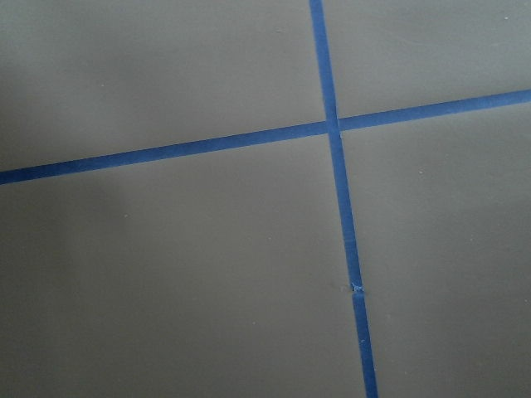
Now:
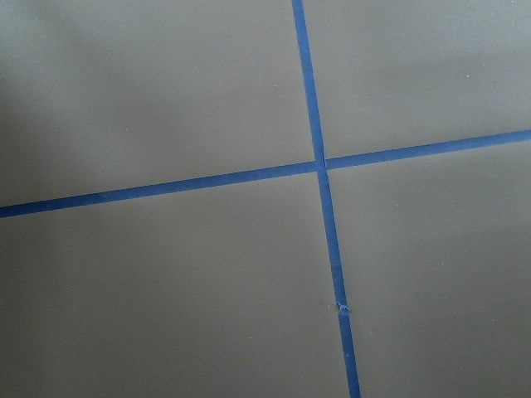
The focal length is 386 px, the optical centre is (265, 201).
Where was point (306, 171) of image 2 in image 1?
[316, 132]
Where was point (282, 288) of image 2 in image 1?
[288, 267]
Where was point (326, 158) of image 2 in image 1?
[339, 118]
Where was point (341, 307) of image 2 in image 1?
[355, 288]
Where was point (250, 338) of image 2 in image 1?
[253, 324]
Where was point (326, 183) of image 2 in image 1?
[339, 147]
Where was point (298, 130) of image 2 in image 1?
[306, 84]
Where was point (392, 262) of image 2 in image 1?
[413, 237]
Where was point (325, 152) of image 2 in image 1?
[338, 111]
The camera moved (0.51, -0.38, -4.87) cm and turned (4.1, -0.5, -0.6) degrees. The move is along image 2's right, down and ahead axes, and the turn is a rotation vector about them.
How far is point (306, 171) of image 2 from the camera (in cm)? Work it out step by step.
Match in image 1: (316, 132)
Lens distortion: small
Corrected for the turn = (316, 132) rotated by (-4.1, 0.5, 0.6) degrees = (319, 161)
Disparity in x = 319 - 306 = 13 px
Pixels from centre = 319 - 265 = 54 px
Depth = (focal length * move right - pixels from centre * move ahead) / disparity = (386 * 0.51 - 54 * (-4.87)) / 13 = (196.86 - (-262.98)) / 13 = 459.84 / 13 = 35.4 cm
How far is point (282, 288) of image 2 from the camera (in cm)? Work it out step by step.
Match in image 1: (288, 267)
Lens distortion: small
Corrected for the turn = (288, 267) rotated by (-4.1, 0.5, 0.6) degrees = (291, 296)
Disparity in x = 291 - 282 = 9 px, too small to triangulate
Depth ~ 35.6 cm
